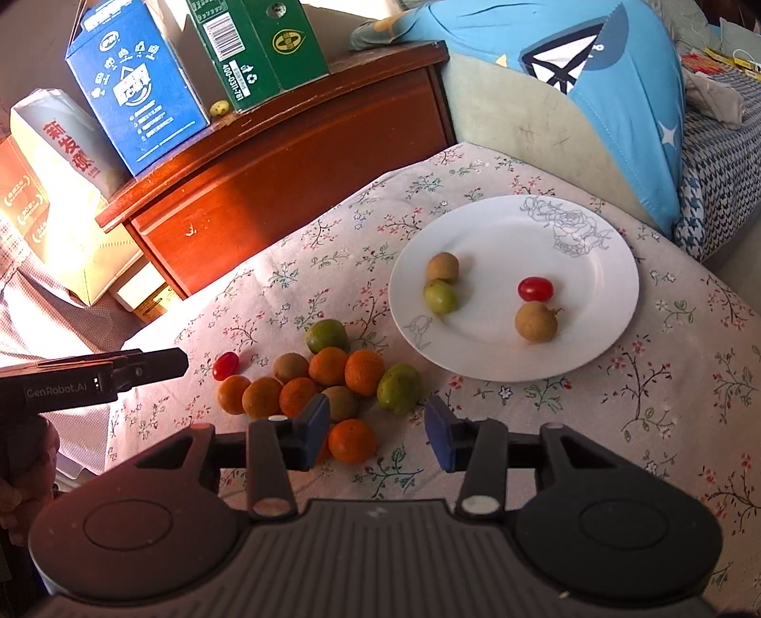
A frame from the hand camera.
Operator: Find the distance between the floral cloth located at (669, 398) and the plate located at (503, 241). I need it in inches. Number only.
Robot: 7.6
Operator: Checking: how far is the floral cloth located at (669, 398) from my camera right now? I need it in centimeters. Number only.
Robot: 16.2
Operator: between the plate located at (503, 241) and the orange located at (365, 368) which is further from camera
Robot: plate
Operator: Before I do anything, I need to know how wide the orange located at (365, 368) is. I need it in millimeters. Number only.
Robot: 26
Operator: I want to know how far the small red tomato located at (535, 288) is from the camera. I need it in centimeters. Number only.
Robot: 23.3
